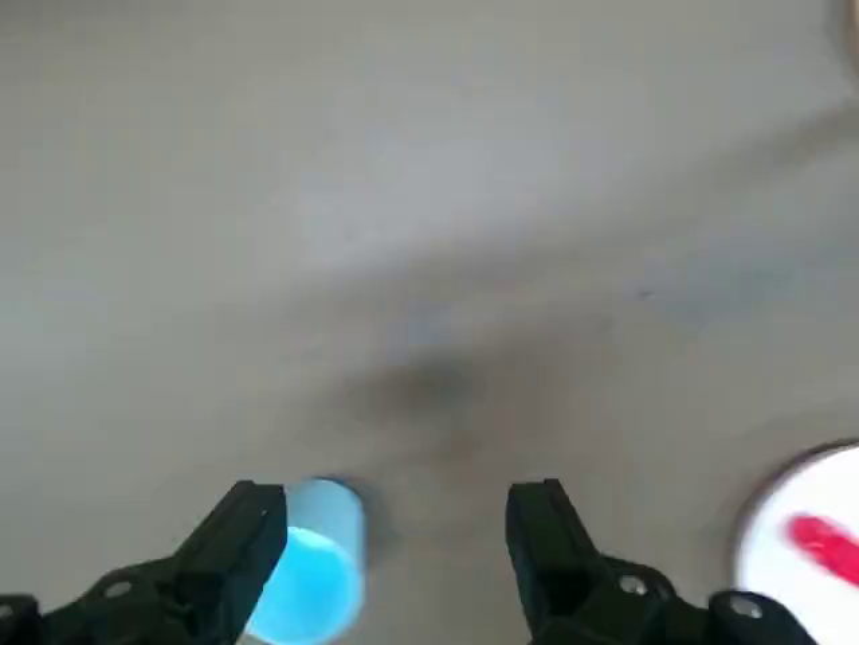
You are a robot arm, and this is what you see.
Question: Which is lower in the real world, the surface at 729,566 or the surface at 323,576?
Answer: surface at 729,566

